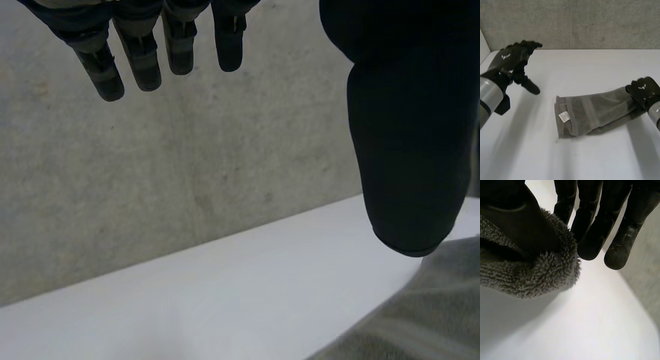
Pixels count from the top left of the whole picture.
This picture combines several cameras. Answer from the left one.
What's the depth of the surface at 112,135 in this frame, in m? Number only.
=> 0.640
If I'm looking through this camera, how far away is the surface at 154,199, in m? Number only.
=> 0.690
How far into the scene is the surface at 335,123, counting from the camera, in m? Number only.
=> 0.877
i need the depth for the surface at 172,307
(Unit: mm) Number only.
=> 474
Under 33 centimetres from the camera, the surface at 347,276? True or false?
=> False
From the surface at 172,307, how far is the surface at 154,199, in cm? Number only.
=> 28.5
